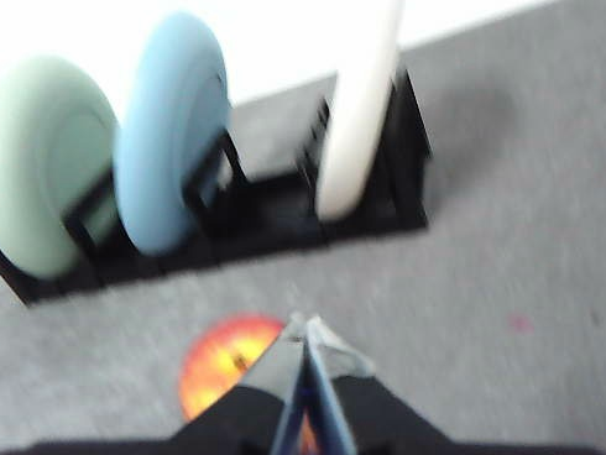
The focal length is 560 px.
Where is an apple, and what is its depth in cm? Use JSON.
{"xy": [219, 359], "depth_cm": 27.8}
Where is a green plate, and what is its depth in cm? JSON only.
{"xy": [46, 162], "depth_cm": 45.5}
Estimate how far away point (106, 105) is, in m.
0.539
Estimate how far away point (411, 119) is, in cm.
45.0
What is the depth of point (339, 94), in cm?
33.2
